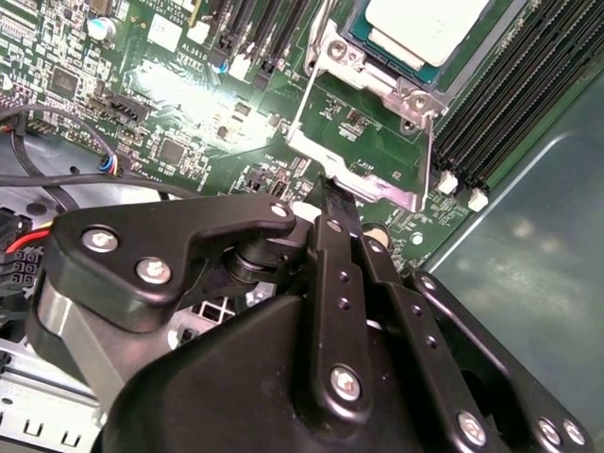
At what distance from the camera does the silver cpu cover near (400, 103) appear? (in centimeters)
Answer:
18 cm.
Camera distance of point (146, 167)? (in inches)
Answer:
8 in.
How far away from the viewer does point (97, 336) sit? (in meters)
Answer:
0.07 m.
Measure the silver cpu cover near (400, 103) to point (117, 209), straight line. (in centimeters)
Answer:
14 cm.
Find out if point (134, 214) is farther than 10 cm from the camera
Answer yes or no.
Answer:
No.
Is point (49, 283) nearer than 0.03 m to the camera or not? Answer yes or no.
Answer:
No.
